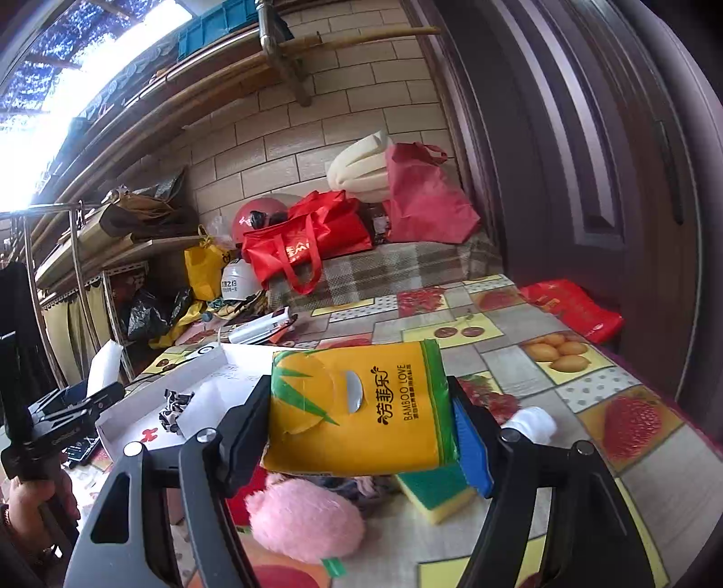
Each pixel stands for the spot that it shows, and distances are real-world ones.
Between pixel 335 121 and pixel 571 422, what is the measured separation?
4.136ft

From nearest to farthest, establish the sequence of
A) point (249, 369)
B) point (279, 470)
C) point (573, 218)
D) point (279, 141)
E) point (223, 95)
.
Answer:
point (279, 470)
point (249, 369)
point (573, 218)
point (223, 95)
point (279, 141)

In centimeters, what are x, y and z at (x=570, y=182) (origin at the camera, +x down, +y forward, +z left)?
(-33.7, 53.8, -58.0)

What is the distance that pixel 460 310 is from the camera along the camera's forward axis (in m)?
0.532

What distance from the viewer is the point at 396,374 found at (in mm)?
100

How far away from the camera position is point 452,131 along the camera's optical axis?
2.740 ft

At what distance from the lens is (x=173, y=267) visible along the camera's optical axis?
3.815ft

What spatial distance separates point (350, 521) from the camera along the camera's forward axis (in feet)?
0.435

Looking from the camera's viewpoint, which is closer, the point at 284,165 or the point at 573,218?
the point at 573,218

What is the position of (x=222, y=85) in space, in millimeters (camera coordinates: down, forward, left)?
(-795, 673, 491)

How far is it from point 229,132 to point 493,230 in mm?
1229

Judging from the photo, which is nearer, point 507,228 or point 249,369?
point 249,369

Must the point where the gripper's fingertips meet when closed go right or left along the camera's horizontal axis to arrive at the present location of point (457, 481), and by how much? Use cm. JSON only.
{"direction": "right", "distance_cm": 6.5}

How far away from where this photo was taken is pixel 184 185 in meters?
1.098

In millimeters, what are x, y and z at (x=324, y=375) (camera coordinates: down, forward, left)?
(26, 102, 13)

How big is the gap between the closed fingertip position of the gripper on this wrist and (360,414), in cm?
3.7

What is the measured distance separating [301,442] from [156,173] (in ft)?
5.512

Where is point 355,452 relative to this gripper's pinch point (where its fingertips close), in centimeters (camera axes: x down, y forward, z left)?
(1.4, -4.3, 0.2)

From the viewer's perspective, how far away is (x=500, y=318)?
1.449ft

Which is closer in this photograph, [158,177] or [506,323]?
[506,323]

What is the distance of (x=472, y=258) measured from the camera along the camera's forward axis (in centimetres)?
72.2

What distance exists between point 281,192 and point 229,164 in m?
0.320

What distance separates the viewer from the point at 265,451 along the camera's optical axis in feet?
0.296

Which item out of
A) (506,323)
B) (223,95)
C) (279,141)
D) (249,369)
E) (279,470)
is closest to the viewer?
(279,470)

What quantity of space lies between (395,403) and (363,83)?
4.382ft

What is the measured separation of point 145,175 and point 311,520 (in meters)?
1.764

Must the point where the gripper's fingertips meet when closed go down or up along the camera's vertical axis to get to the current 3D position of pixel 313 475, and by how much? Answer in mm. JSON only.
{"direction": "down", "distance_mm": 26}
